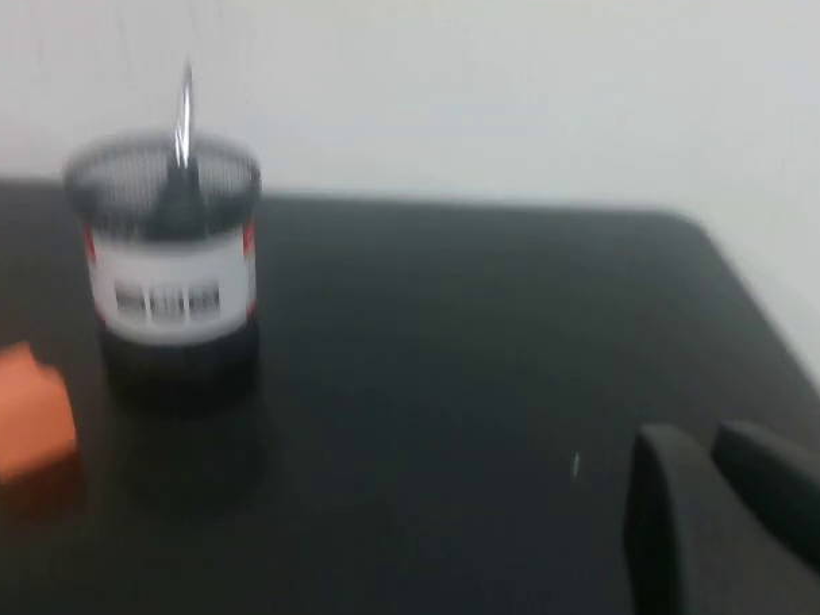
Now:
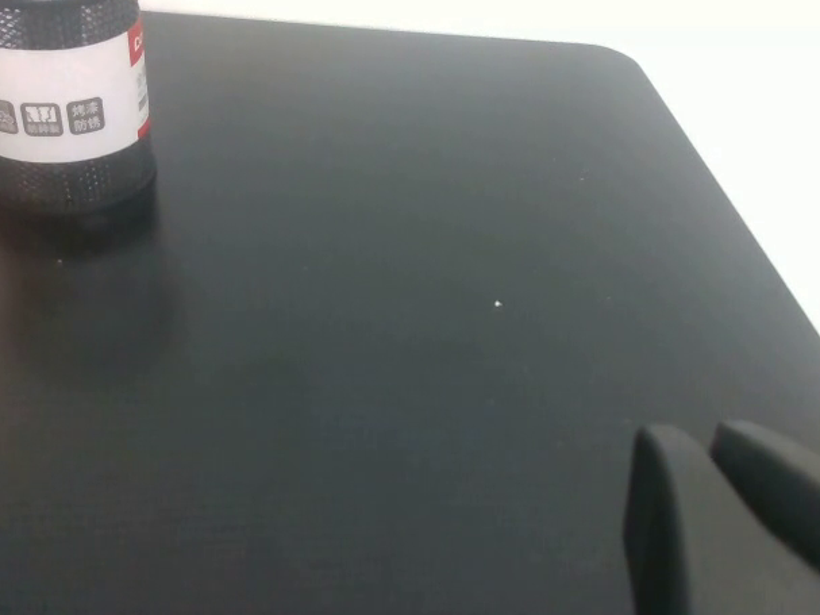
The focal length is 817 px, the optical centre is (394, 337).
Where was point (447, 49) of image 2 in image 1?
[521, 217]
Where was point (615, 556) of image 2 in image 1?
out of view
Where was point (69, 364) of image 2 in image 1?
[181, 519]
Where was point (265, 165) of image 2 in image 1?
[355, 329]
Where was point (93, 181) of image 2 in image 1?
[206, 348]
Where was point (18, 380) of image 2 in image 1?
[137, 534]
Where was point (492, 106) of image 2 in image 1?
[563, 271]
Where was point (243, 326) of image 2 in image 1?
[335, 484]
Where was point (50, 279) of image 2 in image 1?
[166, 438]
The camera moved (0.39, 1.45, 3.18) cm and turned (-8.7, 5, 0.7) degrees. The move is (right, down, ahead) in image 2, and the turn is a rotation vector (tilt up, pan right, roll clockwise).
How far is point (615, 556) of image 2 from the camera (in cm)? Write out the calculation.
Same point in image 1: out of view, so can't triangulate
Depth by eye ≈ 26.9 cm
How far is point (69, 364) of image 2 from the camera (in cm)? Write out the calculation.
Same point in image 1: (181, 519)
Lens distortion: small
With the camera's turn undone = (181, 519) rotated by (8.7, -5, -0.7) degrees = (110, 398)
Parallax in x = 110 - 69 = 41 px
Pixels from centre = 110 - 394 = -284 px
Depth = (focal length × move right - pixels from centre × move ahead) / parallax = (817 × 0.39 - (-284) × 3.18) / 41 = (318.63 - (-903.12)) / 41 = 1221.75 / 41 = 29.8 cm
